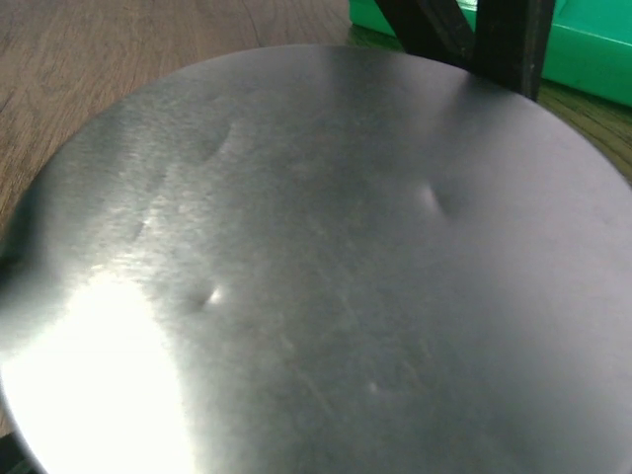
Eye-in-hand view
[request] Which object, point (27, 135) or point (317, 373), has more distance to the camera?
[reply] point (27, 135)
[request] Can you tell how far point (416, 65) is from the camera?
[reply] 6.7 centimetres
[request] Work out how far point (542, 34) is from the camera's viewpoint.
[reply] 6.3 centimetres
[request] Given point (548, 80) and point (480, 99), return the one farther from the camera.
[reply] point (548, 80)
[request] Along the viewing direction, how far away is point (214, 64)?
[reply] 6.5 centimetres
